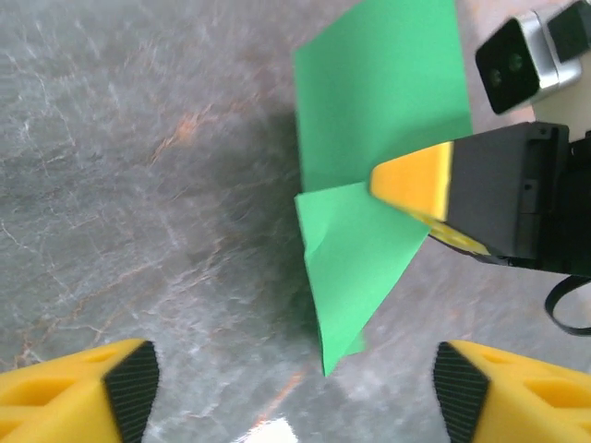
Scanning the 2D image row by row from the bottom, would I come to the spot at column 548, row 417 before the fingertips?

Yes.

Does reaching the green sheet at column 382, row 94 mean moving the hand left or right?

Pretty sure it's right.

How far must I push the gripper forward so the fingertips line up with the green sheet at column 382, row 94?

13 centimeters forward.

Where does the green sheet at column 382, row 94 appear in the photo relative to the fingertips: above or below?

The green sheet at column 382, row 94 appears above the fingertips in the photo.

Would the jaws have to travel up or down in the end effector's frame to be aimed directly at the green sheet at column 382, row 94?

You'd move up.

